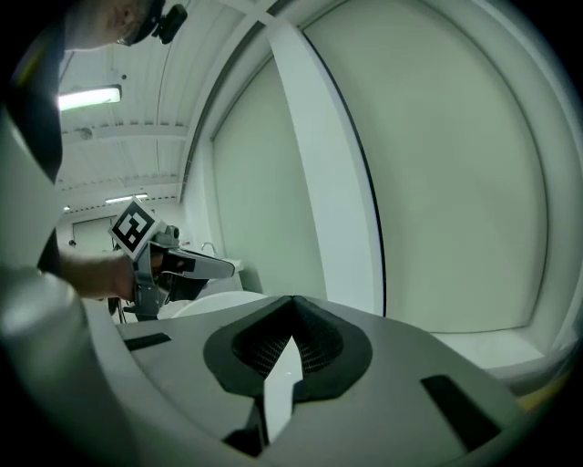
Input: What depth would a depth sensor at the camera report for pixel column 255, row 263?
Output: It's roughly 1.25 m from the lens.
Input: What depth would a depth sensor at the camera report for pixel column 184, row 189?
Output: Close to 3.43 m.
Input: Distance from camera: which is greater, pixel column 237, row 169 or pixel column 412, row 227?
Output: Pixel column 237, row 169 lies farther out.
